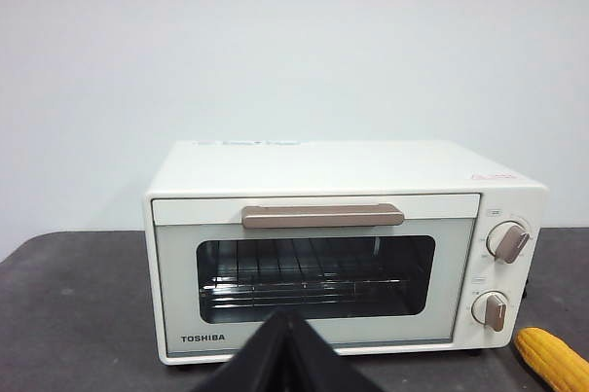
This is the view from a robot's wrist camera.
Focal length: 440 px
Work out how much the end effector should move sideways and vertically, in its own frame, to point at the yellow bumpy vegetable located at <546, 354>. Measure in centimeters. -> 26.5 centimeters right, then 20.2 centimeters down
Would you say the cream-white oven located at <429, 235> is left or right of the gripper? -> right
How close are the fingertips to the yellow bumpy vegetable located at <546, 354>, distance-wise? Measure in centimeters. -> 43.2 centimeters
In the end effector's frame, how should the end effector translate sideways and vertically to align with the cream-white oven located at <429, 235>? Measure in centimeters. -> 13.2 centimeters right, then 7.3 centimeters down
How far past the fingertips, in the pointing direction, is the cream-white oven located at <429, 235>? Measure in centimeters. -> 27.6 centimeters
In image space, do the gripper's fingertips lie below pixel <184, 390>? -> no
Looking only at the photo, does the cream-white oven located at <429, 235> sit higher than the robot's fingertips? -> yes
